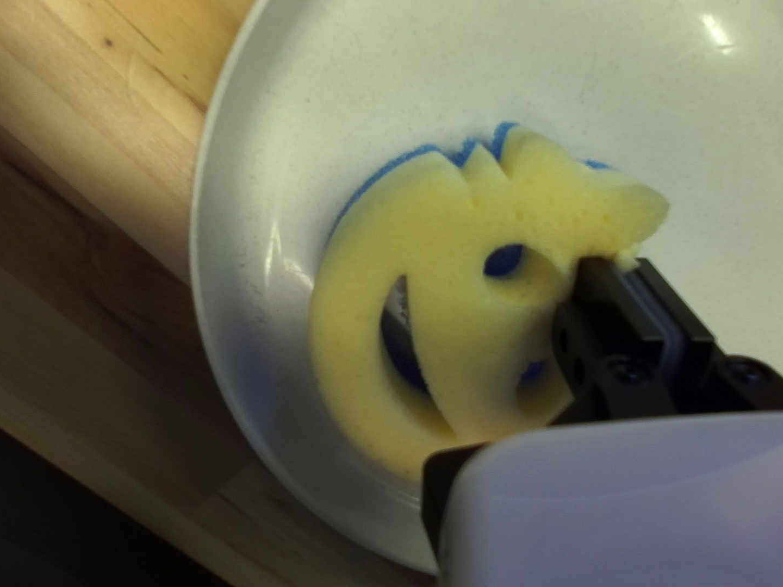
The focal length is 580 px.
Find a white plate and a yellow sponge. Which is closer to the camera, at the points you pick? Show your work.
White plate: pixel (772, 206), depth ≈ 19.9 cm
Yellow sponge: pixel (451, 235), depth ≈ 15.1 cm
Compare the depths: 15.1 < 19.9
Closer to the camera: yellow sponge
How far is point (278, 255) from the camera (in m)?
0.18
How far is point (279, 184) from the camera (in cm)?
17.8
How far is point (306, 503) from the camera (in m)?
0.19
